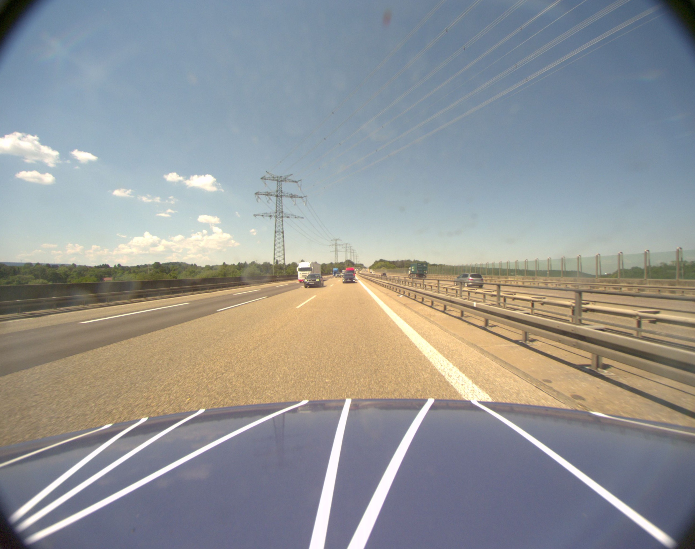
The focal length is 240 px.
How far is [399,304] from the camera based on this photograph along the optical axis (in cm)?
1206

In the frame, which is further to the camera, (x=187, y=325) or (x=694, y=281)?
(x=694, y=281)

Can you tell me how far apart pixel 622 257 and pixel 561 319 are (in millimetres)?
23021

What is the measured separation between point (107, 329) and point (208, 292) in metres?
17.1

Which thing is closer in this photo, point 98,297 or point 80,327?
point 80,327

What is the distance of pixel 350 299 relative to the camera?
15.1 metres

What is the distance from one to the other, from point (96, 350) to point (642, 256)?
34.7 m

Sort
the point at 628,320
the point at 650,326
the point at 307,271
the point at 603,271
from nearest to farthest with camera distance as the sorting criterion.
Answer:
the point at 650,326, the point at 628,320, the point at 603,271, the point at 307,271

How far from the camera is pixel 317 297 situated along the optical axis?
55.0 feet

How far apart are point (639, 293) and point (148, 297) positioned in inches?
1576

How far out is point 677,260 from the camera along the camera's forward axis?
18492mm

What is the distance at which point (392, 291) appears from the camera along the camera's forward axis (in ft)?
61.6

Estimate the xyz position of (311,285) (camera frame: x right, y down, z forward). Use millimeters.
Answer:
(-4099, 917, 27084)

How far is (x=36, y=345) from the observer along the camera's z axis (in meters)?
6.60

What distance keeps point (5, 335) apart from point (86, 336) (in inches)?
126

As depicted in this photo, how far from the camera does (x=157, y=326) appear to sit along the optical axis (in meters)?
8.77

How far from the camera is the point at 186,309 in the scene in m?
12.9

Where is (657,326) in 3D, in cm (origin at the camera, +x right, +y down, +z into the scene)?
(538, 86, 425)

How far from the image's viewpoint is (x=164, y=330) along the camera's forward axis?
809 cm

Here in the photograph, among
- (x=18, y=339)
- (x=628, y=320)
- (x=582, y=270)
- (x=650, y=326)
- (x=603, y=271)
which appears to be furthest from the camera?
(x=582, y=270)

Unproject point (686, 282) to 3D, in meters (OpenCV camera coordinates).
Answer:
(24.93, 0.43, 18.04)

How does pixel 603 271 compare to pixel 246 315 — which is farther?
pixel 603 271

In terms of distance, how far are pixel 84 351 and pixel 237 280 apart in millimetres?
29333
